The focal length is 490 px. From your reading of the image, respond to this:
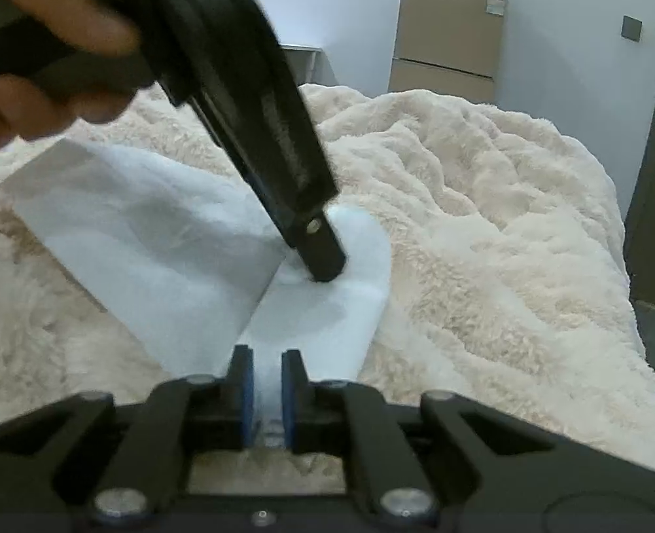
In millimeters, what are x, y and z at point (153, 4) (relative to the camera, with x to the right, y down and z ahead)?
(-51, -80, 127)

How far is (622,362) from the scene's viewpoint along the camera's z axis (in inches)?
13.55

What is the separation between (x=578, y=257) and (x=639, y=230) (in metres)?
1.757

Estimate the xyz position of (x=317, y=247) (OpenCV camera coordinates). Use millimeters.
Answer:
(-4, -7, 189)

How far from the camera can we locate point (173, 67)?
5.95 inches

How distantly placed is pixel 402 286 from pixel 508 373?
0.094 meters

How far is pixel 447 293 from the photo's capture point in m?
0.294

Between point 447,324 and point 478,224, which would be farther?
point 478,224

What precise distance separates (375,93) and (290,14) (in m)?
0.604

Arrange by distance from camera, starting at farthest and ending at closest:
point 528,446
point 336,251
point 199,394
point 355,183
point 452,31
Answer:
point 452,31 → point 355,183 → point 336,251 → point 199,394 → point 528,446

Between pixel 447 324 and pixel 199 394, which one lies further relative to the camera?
pixel 447 324

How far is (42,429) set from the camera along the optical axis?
0.071 m

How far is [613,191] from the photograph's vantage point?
0.831 metres

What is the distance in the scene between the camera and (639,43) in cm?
159.5

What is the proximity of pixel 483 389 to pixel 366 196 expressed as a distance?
207 mm

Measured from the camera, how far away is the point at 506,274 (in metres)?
0.502

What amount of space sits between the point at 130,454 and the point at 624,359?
1.314 feet

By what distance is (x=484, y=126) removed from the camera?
816 millimetres

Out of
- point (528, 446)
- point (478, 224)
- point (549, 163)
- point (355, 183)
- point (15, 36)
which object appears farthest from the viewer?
point (549, 163)

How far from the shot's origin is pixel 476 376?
22.8 centimetres

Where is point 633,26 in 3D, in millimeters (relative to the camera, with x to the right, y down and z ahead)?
(1335, -980, 1578)

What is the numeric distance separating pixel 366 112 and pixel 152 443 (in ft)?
2.649

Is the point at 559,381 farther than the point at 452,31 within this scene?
No
